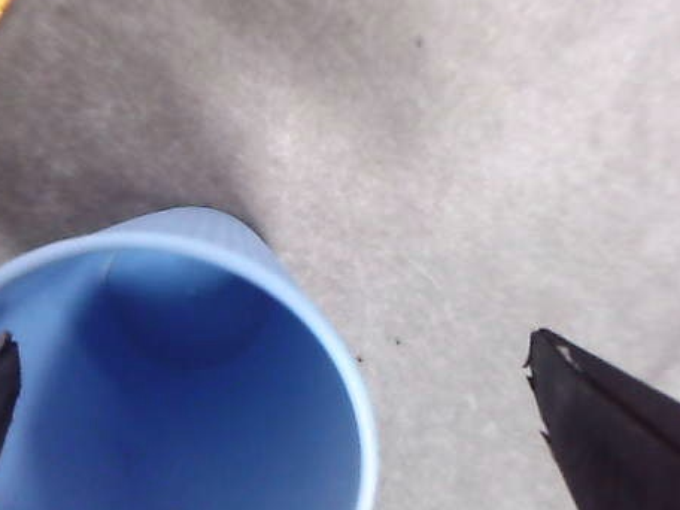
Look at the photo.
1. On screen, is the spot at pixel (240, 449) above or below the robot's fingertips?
below
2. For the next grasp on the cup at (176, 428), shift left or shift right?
left
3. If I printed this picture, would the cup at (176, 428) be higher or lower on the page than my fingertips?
lower
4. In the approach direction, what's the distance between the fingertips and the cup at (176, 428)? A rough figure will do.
0.05 meters
